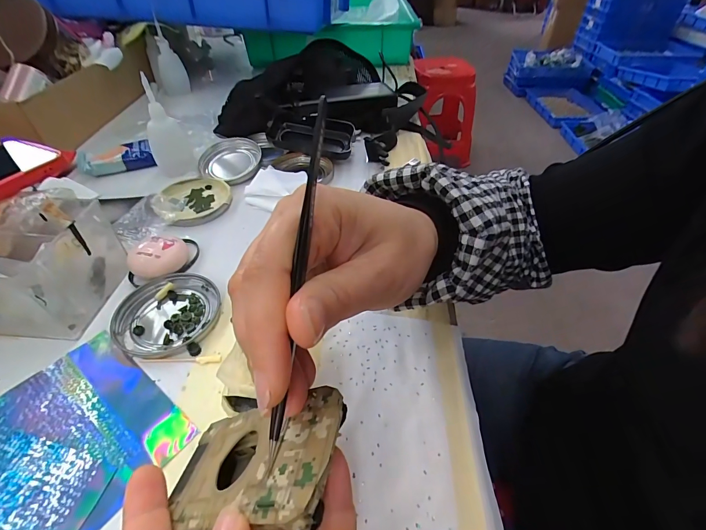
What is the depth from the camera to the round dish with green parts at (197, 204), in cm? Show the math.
Edges: (153, 208), (232, 195)
Actual span across the view ≈ 9.0 cm
Span in the image = √((232 - 153)² + (208 - 195)²) = 80 px
Focal length ≈ 350 px
Distance from the camera = focal length · actual span / span in the image = 350 · 9.0 / 80 = 39.4 cm
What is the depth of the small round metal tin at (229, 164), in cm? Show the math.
Edges: (198, 161), (260, 161)
Actual span across the view ≈ 7.8 cm
Span in the image = 260 - 198 = 62 px
Distance from the camera = focal length · actual span / span in the image = 350 · 7.8 / 62 = 44.0 cm
